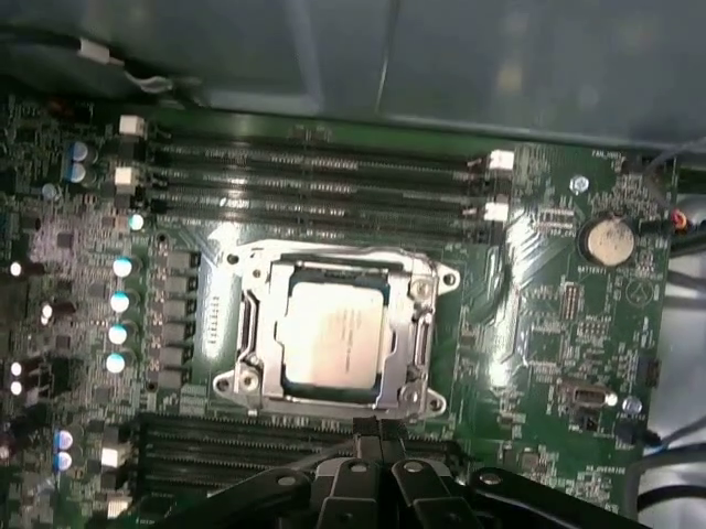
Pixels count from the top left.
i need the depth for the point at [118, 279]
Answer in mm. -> 193
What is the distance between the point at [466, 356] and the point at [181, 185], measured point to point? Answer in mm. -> 146
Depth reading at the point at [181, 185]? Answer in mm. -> 189
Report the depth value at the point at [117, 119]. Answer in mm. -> 191
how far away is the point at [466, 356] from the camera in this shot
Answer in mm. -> 195
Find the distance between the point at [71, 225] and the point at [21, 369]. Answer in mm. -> 65
